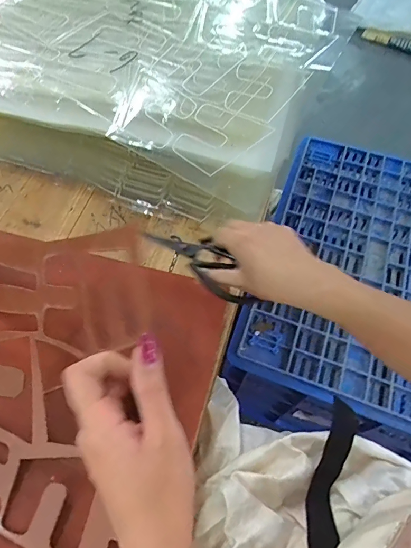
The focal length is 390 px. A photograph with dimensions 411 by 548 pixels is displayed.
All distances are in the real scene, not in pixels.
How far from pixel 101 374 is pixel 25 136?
0.51 metres

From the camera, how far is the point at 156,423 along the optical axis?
244 mm

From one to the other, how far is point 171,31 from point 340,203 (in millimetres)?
566

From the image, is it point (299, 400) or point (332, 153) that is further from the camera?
point (332, 153)

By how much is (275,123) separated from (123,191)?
23.9cm

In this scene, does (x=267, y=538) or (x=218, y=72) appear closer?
(x=267, y=538)

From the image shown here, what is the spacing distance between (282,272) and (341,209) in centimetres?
62.7

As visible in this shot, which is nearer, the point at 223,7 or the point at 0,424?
the point at 0,424

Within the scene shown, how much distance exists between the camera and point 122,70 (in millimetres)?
534

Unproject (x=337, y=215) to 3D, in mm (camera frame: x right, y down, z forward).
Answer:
(301, -136, 933)

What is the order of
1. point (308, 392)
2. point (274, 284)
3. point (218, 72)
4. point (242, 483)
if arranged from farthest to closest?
point (308, 392) → point (218, 72) → point (242, 483) → point (274, 284)

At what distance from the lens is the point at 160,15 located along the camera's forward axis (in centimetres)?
58.2

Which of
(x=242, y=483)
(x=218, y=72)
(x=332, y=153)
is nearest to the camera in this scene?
(x=242, y=483)

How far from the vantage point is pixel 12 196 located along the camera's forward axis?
576 millimetres

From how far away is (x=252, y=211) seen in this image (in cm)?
56.2

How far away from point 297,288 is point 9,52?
541mm

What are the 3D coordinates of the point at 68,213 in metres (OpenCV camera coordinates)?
(-0.203, -0.090, 0.563)

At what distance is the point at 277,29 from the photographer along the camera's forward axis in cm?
58.0

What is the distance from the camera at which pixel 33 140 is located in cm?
60.9

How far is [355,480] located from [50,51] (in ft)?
2.27

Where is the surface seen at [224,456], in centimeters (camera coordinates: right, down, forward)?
(2.1, 21.8, 47.7)

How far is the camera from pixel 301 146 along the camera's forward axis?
3.208 ft

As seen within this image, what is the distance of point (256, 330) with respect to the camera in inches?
31.29
